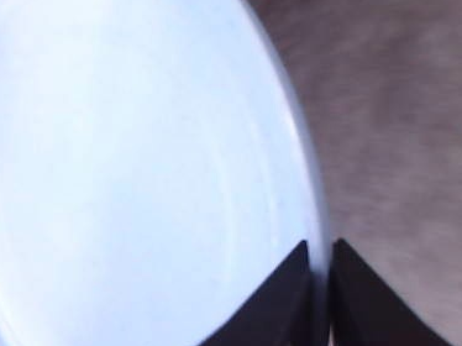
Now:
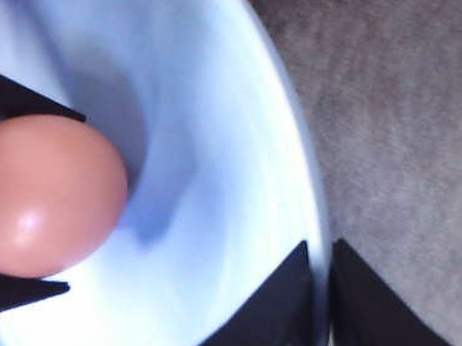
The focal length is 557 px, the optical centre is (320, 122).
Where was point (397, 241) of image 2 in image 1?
hidden
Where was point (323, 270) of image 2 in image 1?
on the gripper
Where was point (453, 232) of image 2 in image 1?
hidden
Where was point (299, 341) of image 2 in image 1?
on the gripper
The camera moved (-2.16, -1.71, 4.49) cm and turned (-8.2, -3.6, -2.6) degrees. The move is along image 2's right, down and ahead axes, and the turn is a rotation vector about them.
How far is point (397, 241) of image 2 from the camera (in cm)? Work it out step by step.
In image 1: hidden, so can't triangulate
Depth by eye: about 23.2 cm
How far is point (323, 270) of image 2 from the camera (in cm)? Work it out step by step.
In image 1: it moves with the camera, so can't triangulate
Depth by eye: about 10.8 cm
